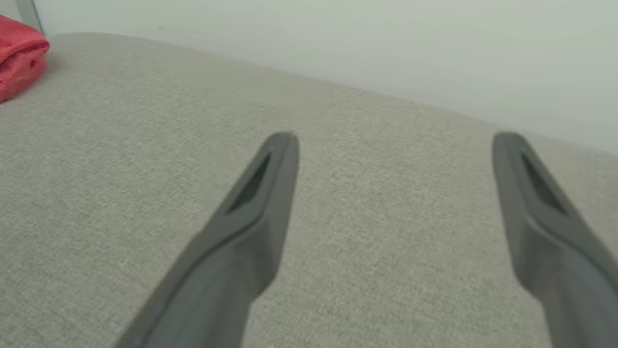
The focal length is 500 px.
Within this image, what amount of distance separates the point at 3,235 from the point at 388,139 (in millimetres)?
276

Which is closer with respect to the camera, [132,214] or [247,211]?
[247,211]

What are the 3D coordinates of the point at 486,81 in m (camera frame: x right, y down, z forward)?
(0.221, -0.115, 0.587)

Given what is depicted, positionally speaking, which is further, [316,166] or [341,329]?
[316,166]

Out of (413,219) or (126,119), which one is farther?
(126,119)

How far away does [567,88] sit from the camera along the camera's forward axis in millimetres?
537

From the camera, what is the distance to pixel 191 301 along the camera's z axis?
7.6cm

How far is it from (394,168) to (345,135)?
0.200 feet

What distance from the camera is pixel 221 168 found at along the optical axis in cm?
38.9

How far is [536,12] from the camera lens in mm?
511

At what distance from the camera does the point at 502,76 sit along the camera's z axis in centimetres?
57.2

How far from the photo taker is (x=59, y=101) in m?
0.50

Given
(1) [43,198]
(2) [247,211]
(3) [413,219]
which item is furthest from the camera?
(1) [43,198]

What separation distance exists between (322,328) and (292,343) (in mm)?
17

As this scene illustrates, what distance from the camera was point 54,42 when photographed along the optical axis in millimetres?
657

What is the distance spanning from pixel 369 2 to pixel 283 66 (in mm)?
188

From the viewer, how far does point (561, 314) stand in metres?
0.07

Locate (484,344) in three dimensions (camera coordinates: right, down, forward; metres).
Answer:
(0.091, 0.089, 0.256)

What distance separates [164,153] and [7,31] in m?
0.26

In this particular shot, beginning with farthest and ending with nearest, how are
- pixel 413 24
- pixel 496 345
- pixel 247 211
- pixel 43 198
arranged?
1. pixel 413 24
2. pixel 43 198
3. pixel 496 345
4. pixel 247 211

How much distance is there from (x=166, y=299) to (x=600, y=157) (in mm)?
426

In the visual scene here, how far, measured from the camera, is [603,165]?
0.39 meters

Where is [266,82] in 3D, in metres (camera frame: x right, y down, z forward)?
(-0.045, -0.096, 0.524)
